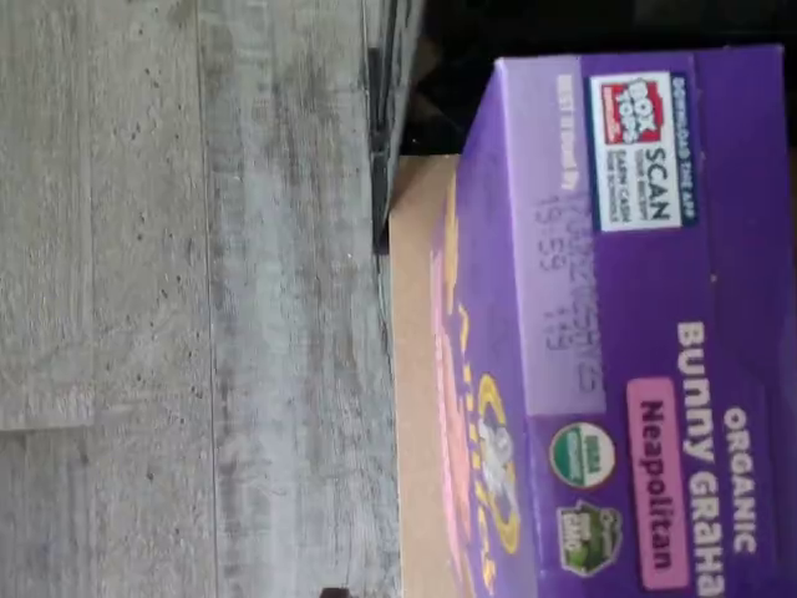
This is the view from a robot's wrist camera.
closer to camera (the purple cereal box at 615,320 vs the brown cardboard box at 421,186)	The purple cereal box
